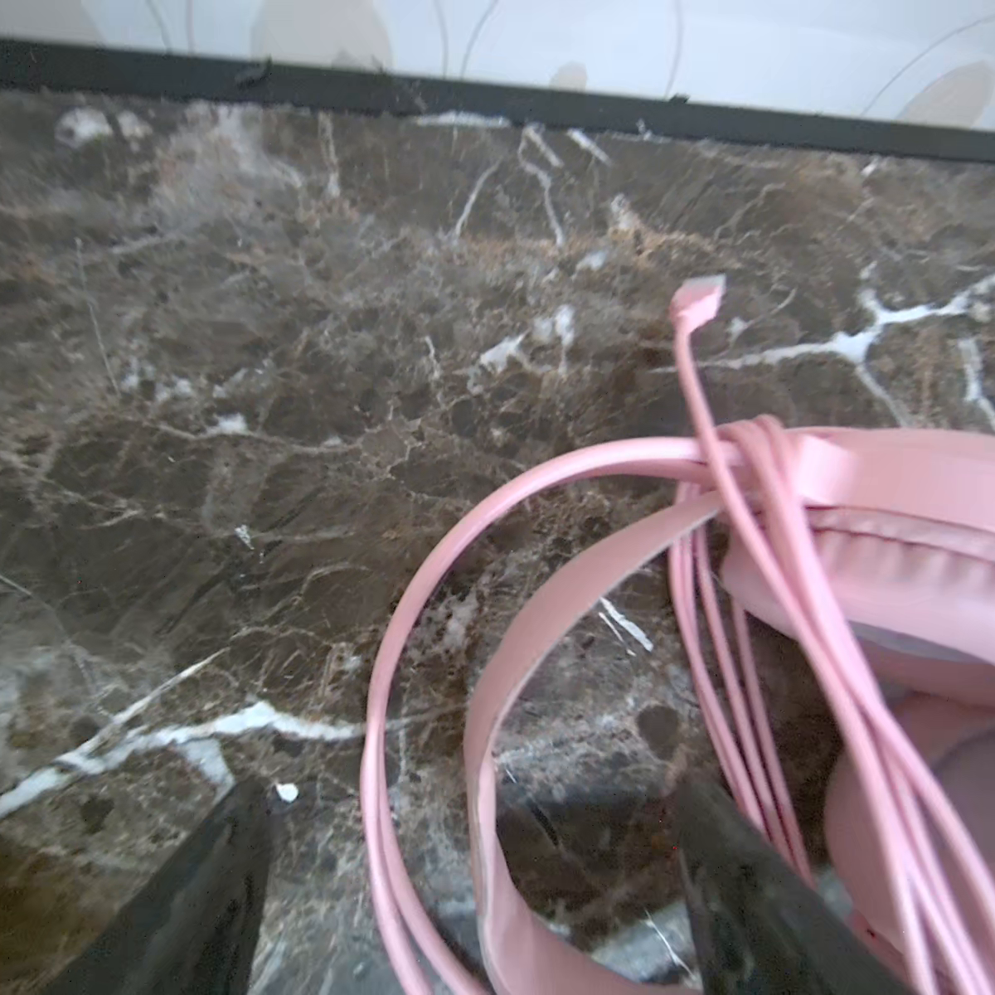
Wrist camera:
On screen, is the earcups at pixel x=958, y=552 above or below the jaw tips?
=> above
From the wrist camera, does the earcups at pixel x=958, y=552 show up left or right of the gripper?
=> right
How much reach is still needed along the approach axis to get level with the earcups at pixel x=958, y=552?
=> about 1.9 inches
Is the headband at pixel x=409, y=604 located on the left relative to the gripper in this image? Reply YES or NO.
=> YES
